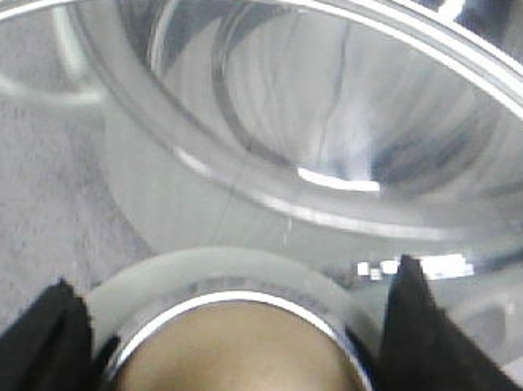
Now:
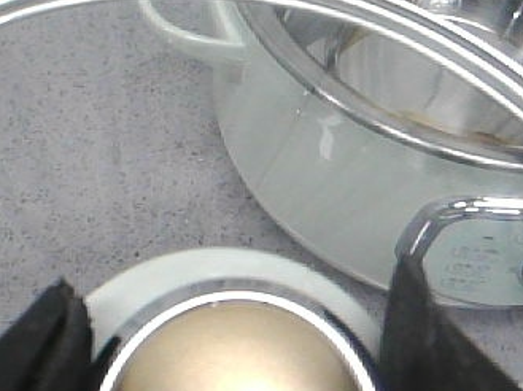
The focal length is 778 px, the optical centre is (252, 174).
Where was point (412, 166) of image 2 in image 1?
[302, 232]
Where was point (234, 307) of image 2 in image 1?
moved
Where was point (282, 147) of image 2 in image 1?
[160, 201]
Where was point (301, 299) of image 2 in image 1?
moved
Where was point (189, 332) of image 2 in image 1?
moved
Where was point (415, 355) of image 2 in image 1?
on the gripper
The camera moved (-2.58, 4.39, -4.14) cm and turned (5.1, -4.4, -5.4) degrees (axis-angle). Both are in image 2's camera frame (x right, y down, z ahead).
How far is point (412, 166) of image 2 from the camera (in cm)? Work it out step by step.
In image 1: (302, 232)
Lens distortion: small
With the camera's turn undone = (302, 232) rotated by (-5.1, 4.4, 5.4) degrees = (354, 310)
Disparity in y = 310 - 166 = 144 px
Pixels from centre = 310 - 174 = 136 px
Depth = (focal length * move down - pixels from centre * move ahead) / disparity = (778 * 4.39 - 136 * (-4.14)) / 144 = (3415.42 - (-563.04)) / 144 = 3978.46 / 144 = 27.6 cm
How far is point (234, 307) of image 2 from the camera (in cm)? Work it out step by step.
In image 1: it moved, so can't triangulate
Estimated depth: about 10.7 cm
